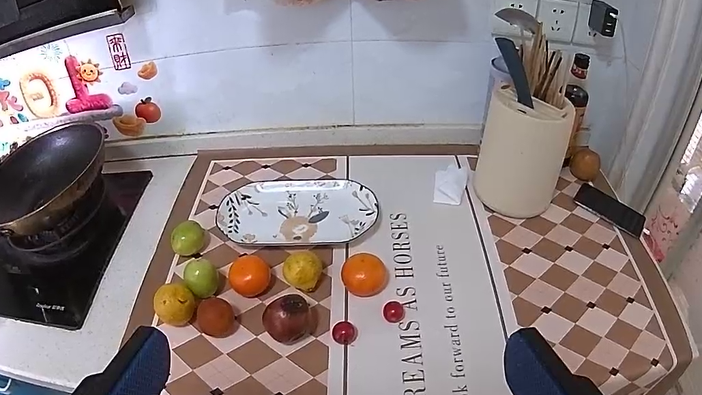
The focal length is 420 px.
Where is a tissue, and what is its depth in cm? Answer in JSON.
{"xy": [449, 185], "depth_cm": 75.7}
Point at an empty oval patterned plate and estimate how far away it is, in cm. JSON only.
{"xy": [297, 213], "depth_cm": 73.8}
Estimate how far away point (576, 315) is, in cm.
55.4
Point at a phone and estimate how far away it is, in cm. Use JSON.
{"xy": [608, 209], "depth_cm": 70.2}
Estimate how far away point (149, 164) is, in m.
0.89
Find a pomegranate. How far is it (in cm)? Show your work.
Position in the image: (288, 317)
Opposite edges: (267, 332), (309, 306)
Apparent span = √((309 − 267)² + (332 − 306)²) = 49 px
Physical span ≈ 6.6 cm
Distance from the camera = focal length × physical span / apparent span = 420 × 6.6 / 49 = 56.6 cm
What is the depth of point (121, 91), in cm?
80.4
